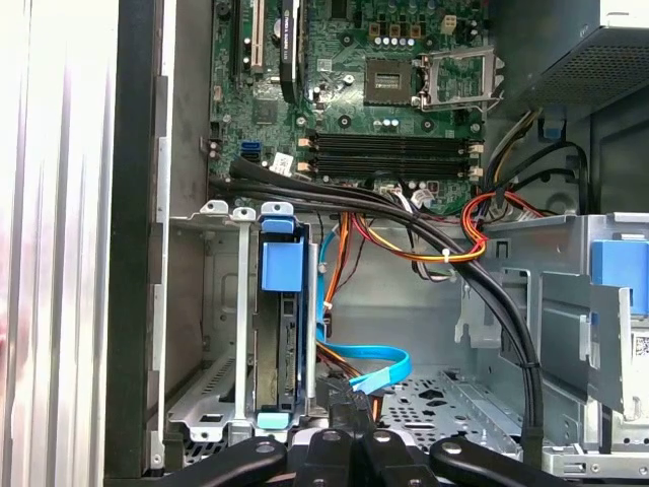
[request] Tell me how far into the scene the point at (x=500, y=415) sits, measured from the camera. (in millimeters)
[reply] 289 millimeters
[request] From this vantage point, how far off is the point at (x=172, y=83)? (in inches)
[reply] 8.3 inches
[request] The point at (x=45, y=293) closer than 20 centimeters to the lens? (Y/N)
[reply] N
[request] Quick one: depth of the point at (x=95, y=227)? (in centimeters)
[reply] 37.5 centimeters
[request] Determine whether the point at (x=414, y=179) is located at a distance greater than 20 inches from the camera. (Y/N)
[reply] N
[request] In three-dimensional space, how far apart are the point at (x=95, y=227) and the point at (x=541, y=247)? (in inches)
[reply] 14.8 inches
